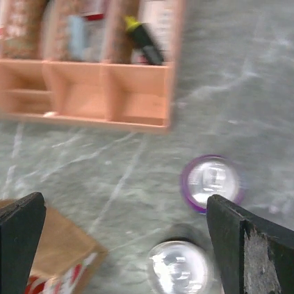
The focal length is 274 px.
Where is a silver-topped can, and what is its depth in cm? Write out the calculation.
Position in the image: (178, 270)
Edge pixels: (146, 265), (212, 276)
Apparent size = √((212 − 146)² + (276 − 265)²) = 67 px
Real size ≈ 5.7 cm
Distance = focal length × real size / apparent size = 274 × 5.7 / 67 = 23.3 cm
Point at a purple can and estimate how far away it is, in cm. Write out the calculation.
Position in the image: (212, 182)
Edge pixels: (181, 191), (238, 173)
Apparent size = √((238 − 181)² + (191 − 173)²) = 60 px
Real size ≈ 5.9 cm
Distance = focal length × real size / apparent size = 274 × 5.9 / 60 = 26.9 cm
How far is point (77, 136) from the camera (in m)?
0.432
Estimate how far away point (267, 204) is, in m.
0.369
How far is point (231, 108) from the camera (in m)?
0.396
